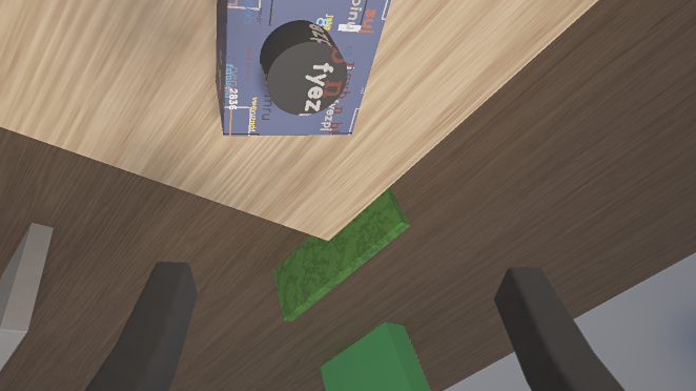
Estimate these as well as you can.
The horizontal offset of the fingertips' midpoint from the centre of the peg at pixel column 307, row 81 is 0.026 meters.
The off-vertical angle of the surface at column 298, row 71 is 90°.
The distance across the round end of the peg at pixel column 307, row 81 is 0.046 meters.
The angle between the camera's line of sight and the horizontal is 40°.
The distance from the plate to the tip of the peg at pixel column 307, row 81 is 0.027 meters.
